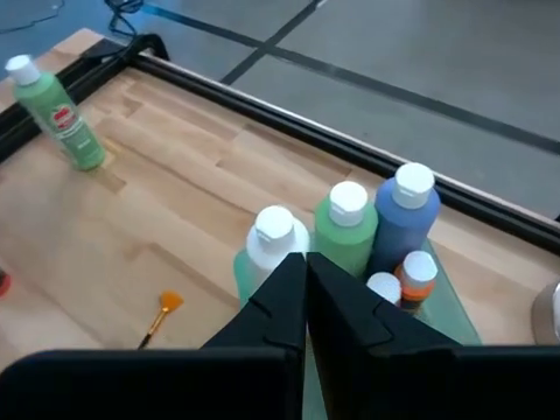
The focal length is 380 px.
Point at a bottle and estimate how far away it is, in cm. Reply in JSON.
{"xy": [40, 93], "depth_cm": 43.5}
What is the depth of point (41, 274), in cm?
45.1
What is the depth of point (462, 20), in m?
2.08
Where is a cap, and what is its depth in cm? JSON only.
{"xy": [413, 176], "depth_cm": 27.7}
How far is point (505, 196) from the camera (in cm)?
143.6
